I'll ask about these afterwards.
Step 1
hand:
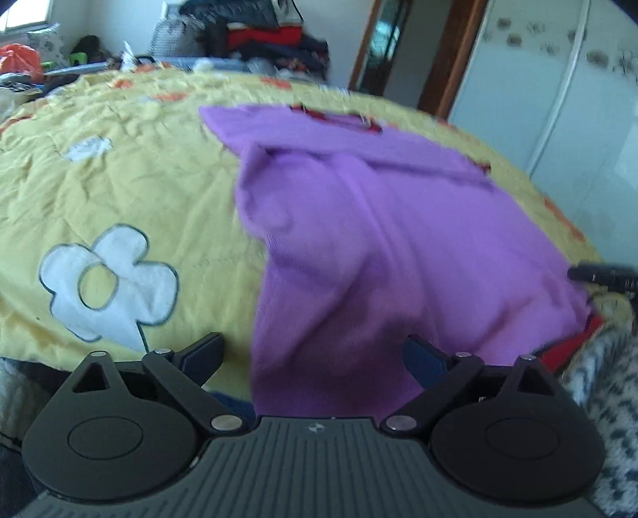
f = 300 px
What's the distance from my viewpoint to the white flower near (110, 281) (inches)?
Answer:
Roughly 5.6 inches
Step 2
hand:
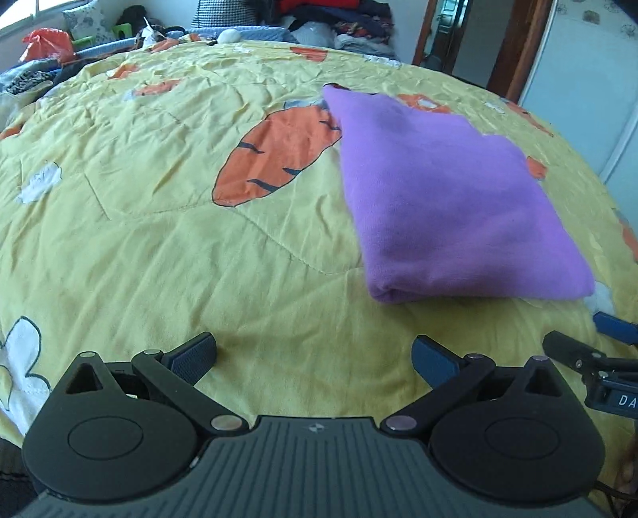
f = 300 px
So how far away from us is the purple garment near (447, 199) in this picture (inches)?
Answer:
Roughly 8.0 inches
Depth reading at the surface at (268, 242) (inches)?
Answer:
Roughly 7.5 inches
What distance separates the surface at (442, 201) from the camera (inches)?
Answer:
Roughly 7.9 inches
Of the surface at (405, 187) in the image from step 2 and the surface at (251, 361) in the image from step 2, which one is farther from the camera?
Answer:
The surface at (405, 187) in the image from step 2
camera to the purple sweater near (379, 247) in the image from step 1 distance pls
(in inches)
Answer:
Roughly 7.7 inches
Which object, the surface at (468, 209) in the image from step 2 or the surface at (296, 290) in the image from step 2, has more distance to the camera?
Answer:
The surface at (468, 209) in the image from step 2
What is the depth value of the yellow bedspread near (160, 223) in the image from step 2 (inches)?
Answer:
Roughly 7.4 inches
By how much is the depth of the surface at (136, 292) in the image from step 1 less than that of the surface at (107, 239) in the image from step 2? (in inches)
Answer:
1.3 inches
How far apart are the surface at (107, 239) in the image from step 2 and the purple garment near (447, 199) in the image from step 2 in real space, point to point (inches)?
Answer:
Roughly 9.9 inches
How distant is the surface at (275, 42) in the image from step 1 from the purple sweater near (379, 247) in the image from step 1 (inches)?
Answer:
Roughly 83.6 inches
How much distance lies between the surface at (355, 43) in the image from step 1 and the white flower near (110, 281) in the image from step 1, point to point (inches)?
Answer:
Roughly 108.2 inches
